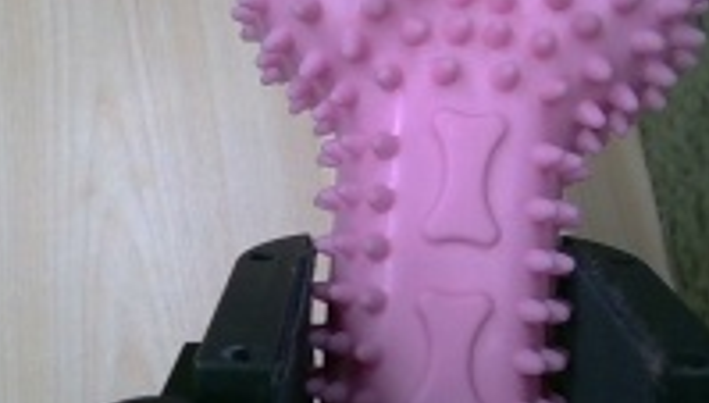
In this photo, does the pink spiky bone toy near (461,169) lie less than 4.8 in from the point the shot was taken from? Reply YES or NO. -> YES
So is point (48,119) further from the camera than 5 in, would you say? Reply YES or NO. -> YES
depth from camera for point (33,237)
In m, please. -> 0.247 m
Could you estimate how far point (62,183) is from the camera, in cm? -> 25.1 cm
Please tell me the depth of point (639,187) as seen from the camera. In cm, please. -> 22.6 cm
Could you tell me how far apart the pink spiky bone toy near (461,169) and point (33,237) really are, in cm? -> 20.4 cm
